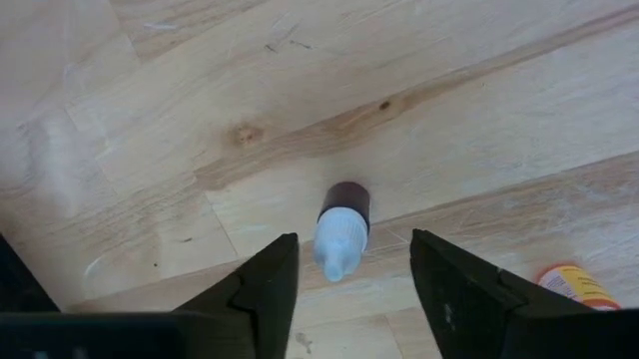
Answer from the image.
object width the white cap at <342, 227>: 15 millimeters
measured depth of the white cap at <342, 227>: 99 millimeters
